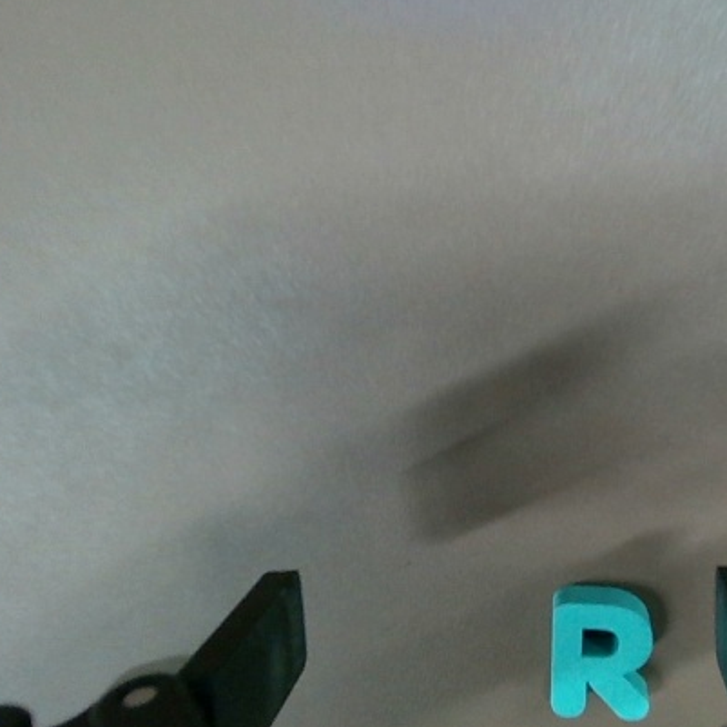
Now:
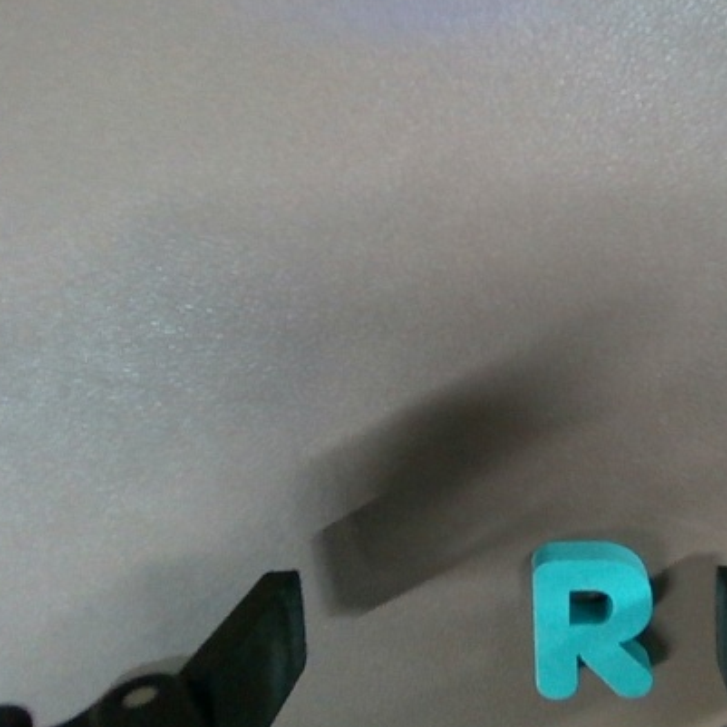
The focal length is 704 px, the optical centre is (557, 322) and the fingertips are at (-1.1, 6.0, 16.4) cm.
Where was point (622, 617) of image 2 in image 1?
[626, 653]
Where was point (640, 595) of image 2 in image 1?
[642, 635]
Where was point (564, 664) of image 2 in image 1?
[575, 689]
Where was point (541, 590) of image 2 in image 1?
[559, 625]
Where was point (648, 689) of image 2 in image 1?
[645, 714]
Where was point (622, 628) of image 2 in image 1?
[626, 662]
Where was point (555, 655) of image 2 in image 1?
[568, 681]
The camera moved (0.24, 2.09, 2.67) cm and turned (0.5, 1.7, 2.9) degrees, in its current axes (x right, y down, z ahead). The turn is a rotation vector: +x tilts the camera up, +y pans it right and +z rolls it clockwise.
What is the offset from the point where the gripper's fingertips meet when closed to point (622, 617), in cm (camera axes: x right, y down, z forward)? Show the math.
Match in image 1: (626, 653)
Lens distortion: small
Corrected for the turn = (626, 653) rotated by (-0.5, -1.7, -2.9) degrees = (622, 656)
Disparity in y = 656 − 617 = 39 px
Pixels from centre = 656 − 322 = 334 px
Depth = (focal length × move down − pixels from centre × move ahead) ÷ disparity = (704 × 2.09 − 334 × 2.67) ÷ 39 = (1471.36 − 891.78) ÷ 39 = 579.58 ÷ 39 = 14.9 cm
Right of the camera = (x − centre x) × depth ÷ focal length = (622 − 557) × 14.9 ÷ 704 = 1.4 cm
Down from the camera = (y − centre y) × depth ÷ focal length = (617 − 322) × 14.9 ÷ 704 = 6.2 cm
Offset = (right, down, depth) − fingertips = (1.4, 6.2, 14.9) − (-1.1, 6.0, 16.4) = (2.5, 0.2, -1.5) cm
Between the fingers? maybe
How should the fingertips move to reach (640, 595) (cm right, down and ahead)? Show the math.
Match in image 1: (642, 635)
Lens distortion: small
Corrected for the turn = (642, 635) rotated by (-0.5, -1.7, -2.9) degrees = (637, 637)
Disparity in y = 637 − 595 = 42 px
Pixels from centre = 637 − 322 = 315 px
Depth = (focal length × move down − pixels from centre × move ahead) ÷ disparity = (704 × 2.09 − 315 × 2.67) ÷ 42 = (1471.36 − 841.05) ÷ 42 = 630.31 ÷ 42 = 15.0 cm
Right of the camera = (x − centre x) × depth ÷ focal length = (640 − 557) × 15.0 ÷ 704 = 1.8 cm
Down from the camera = (y − centre y) × depth ÷ focal length = (595 − 322) × 15.0 ÷ 704 = 5.8 cm
Offset = (right, down, depth) − fingertips = (1.8, 5.8, 15.0) − (-1.1, 6.0, 16.4) = (2.9, -0.2, -1.4) cm
Between the fingers? maybe
